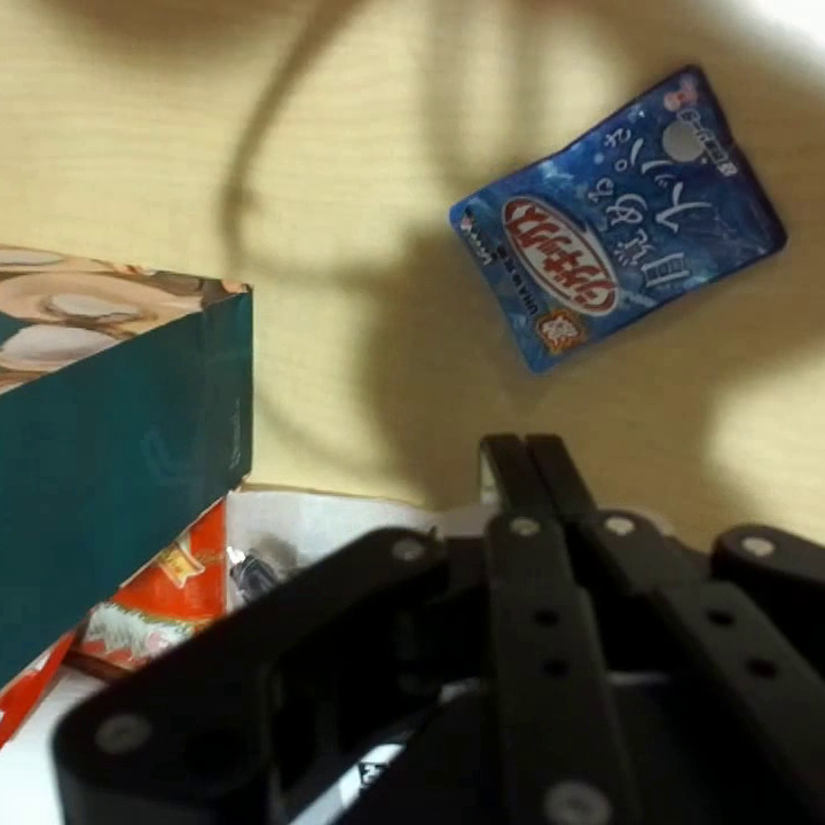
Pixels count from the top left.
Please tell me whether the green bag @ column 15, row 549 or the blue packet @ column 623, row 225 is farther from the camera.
The blue packet, by depth.
